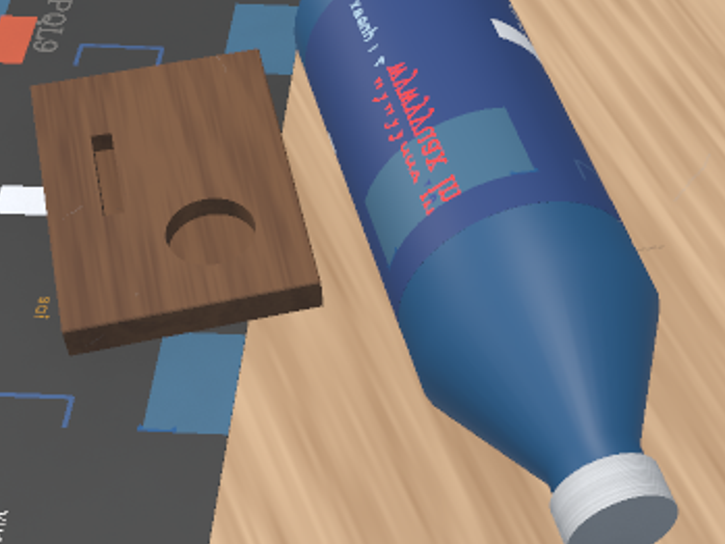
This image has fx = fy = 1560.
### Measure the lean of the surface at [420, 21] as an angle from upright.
83°

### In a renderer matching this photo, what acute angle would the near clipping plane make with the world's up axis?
50°

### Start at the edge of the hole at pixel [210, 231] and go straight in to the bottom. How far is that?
7 mm

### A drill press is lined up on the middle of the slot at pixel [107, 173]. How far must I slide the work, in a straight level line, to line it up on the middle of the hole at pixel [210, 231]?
43 mm

